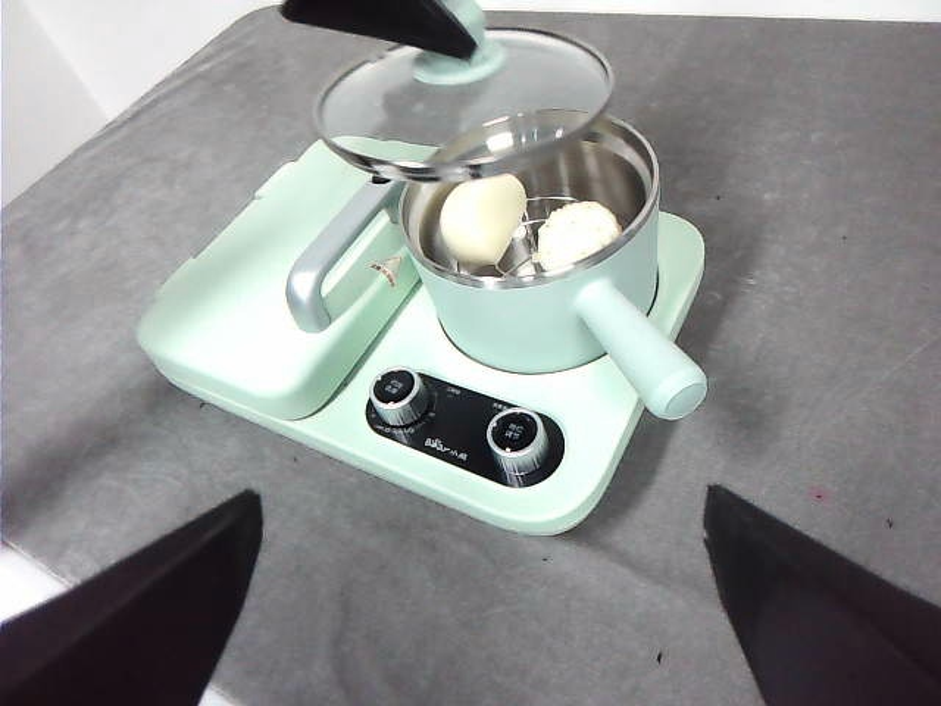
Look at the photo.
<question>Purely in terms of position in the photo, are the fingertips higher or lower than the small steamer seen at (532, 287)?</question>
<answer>Lower.</answer>
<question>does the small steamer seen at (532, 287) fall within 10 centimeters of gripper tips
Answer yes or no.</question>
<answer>No.</answer>
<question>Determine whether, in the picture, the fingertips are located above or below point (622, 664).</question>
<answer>Above.</answer>
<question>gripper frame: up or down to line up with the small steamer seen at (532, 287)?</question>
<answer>Down.</answer>
